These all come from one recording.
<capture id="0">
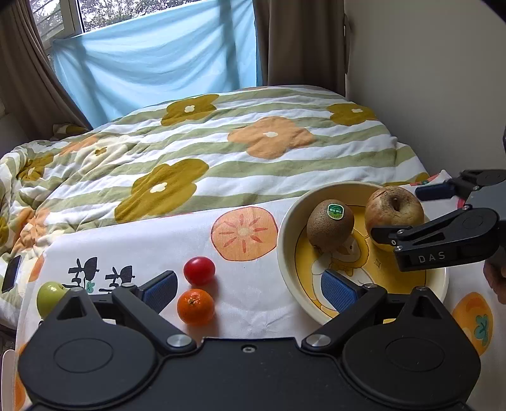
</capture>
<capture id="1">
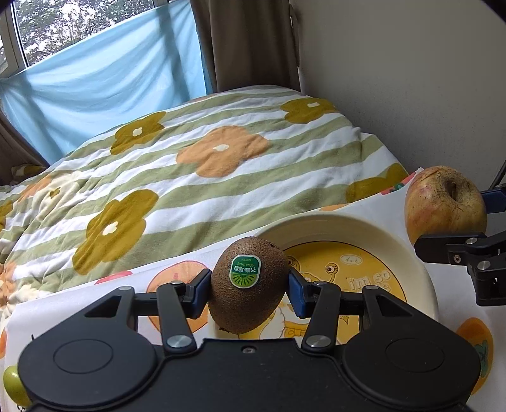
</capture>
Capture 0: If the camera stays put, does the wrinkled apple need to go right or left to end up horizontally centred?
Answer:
left
